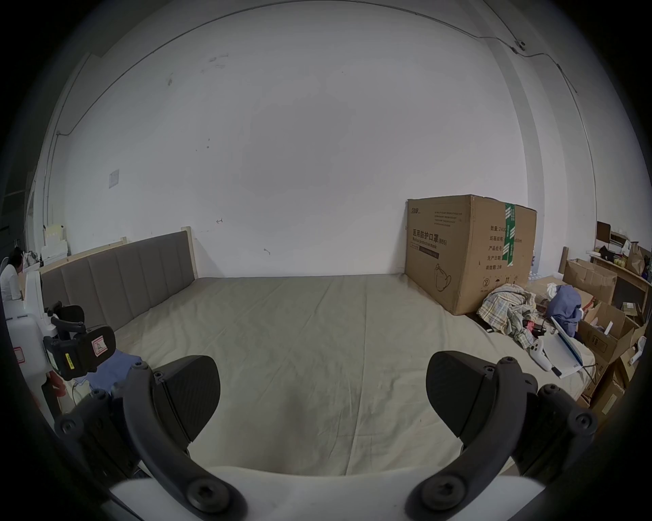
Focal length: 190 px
**In terms of depth, which comes first from the camera: the surface at (x=246, y=270) or the surface at (x=420, y=225)?
A) the surface at (x=420, y=225)
B) the surface at (x=246, y=270)**
A

**Tell me the distance from the viewpoint to the surface at (x=261, y=259).
A) 1.246 m
B) 2.326 m**
A

**What distance separates the surface at (x=483, y=169) from the camera?
A) 1.054 m
B) 0.664 m**
A

